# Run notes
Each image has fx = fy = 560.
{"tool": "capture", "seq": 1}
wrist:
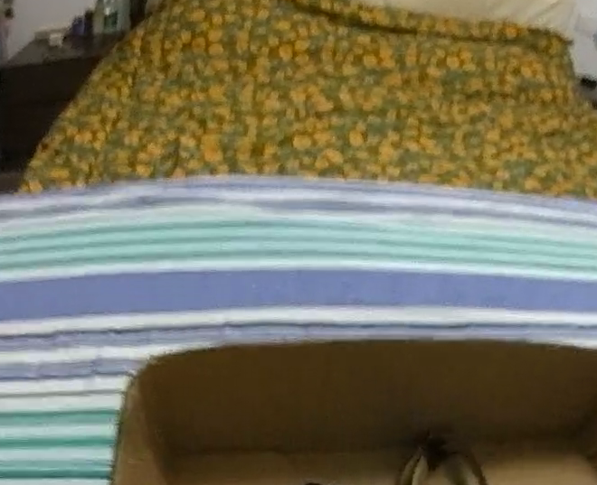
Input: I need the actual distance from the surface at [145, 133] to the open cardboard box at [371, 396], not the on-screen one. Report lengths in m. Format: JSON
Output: {"answer_m": 1.19}
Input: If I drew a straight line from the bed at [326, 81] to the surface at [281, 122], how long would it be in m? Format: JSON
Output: {"answer_m": 0.33}
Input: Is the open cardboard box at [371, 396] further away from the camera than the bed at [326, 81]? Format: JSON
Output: {"answer": false}
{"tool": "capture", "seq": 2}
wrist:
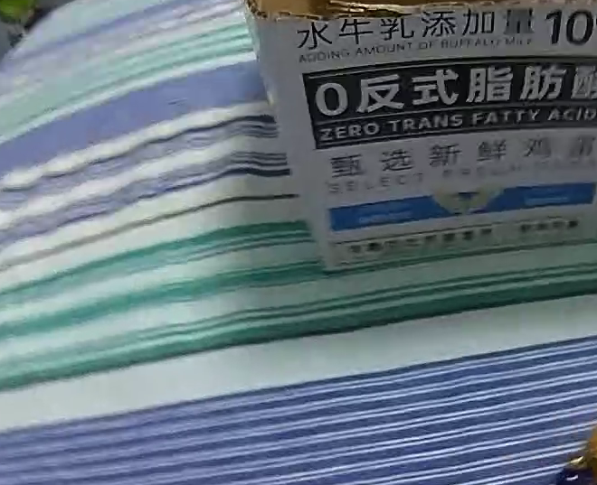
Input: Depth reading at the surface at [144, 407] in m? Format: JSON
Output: {"answer_m": 0.15}
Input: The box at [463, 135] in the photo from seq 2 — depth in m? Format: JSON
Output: {"answer_m": 0.13}
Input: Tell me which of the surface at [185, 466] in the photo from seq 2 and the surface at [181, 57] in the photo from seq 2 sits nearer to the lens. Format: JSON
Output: {"answer": "surface at [185, 466] in the photo from seq 2"}
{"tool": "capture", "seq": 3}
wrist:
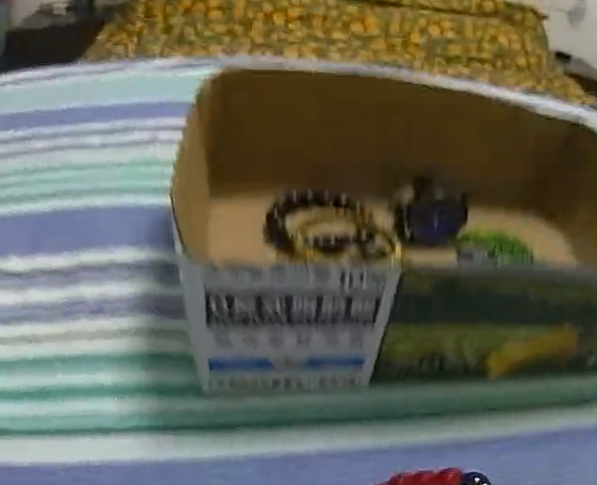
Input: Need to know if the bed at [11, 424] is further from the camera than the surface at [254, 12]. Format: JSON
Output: {"answer": false}
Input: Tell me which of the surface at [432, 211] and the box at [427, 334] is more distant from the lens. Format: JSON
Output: {"answer": "surface at [432, 211]"}
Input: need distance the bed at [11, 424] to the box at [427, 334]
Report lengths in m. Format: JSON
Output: {"answer_m": 0.21}
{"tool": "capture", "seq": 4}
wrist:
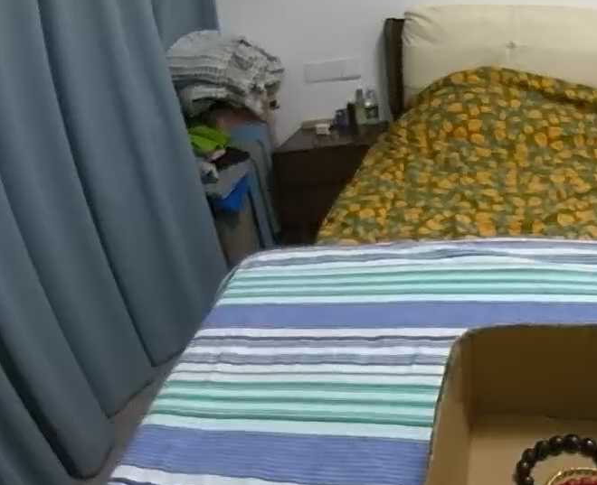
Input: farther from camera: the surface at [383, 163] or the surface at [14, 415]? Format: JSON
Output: {"answer": "surface at [383, 163]"}
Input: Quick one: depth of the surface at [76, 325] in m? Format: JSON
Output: {"answer_m": 1.58}
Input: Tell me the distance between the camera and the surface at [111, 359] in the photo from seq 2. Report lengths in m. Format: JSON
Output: {"answer_m": 0.16}
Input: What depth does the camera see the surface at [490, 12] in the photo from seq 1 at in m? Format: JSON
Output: {"answer_m": 2.05}
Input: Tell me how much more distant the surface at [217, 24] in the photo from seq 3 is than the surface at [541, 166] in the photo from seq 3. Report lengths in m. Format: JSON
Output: {"answer_m": 1.40}
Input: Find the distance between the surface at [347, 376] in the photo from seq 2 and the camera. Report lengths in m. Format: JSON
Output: {"answer_m": 0.14}
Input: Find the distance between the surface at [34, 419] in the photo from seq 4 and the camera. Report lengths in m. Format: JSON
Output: {"answer_m": 1.43}
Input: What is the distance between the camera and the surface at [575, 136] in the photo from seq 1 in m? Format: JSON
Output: {"answer_m": 1.66}
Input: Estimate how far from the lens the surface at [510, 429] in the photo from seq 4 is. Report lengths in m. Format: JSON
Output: {"answer_m": 0.39}
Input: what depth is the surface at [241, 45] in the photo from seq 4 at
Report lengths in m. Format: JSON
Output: {"answer_m": 2.26}
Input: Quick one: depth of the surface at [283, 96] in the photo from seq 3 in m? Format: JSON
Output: {"answer_m": 0.38}
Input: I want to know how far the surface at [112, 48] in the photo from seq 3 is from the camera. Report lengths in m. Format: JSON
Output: {"answer_m": 1.63}
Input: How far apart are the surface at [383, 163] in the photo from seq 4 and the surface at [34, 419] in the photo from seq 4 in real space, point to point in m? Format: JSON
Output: {"answer_m": 1.37}
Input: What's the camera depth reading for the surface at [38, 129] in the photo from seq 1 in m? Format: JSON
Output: {"answer_m": 2.05}
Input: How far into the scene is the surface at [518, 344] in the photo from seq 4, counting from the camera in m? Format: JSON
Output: {"answer_m": 0.37}
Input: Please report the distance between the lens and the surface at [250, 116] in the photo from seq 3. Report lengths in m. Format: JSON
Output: {"answer_m": 0.39}
